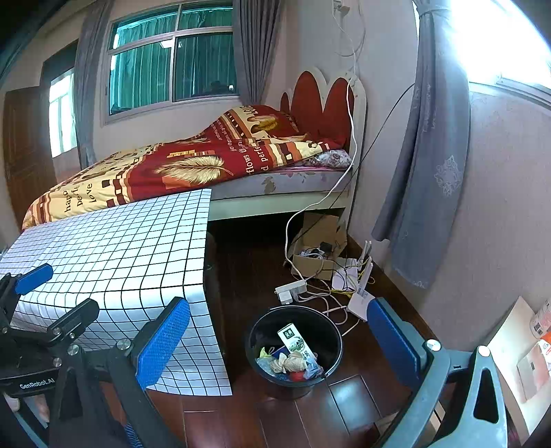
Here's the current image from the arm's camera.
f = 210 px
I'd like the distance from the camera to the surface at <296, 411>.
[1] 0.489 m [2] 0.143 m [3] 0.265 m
1
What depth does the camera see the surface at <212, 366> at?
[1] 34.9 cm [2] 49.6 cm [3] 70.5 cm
2
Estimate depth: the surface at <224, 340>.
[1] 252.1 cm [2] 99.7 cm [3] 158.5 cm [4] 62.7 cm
4
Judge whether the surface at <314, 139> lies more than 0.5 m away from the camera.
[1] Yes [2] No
1
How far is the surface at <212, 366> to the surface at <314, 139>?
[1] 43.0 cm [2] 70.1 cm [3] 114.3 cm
3
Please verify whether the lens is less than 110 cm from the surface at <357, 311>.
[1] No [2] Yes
2
